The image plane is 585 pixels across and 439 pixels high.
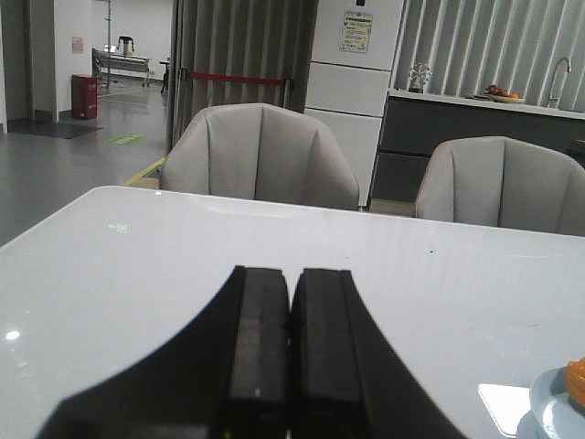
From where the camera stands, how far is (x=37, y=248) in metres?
0.597

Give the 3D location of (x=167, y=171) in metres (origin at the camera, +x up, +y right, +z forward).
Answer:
(0.065, -0.298, 1.065)

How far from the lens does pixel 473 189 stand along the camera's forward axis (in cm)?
111.4

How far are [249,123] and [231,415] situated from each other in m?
1.156

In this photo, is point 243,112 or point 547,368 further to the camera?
point 243,112

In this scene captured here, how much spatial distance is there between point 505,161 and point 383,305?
75.0cm

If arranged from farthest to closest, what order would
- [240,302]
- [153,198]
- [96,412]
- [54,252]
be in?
[153,198], [54,252], [240,302], [96,412]

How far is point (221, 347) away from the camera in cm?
8.1

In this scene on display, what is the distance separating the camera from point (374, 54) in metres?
3.179

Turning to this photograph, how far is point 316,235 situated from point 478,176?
22.03 inches

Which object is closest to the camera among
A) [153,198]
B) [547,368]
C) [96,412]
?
[96,412]

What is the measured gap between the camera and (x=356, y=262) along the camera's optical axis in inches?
26.85

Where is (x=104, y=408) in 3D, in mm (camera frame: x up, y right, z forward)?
(-29, -26, 63)

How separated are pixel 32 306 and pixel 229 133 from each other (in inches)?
29.98

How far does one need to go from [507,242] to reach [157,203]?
66.2cm

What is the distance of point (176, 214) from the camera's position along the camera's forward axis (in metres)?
0.787

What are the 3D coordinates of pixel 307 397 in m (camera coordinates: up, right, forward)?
(-0.031, 0.002, 0.071)

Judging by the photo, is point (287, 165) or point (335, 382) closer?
point (335, 382)

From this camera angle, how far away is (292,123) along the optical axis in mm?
1202

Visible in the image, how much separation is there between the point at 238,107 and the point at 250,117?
0.045 metres

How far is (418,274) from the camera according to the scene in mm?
666

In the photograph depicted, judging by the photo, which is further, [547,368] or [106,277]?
[106,277]

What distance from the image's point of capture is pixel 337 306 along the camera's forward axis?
0.098 metres
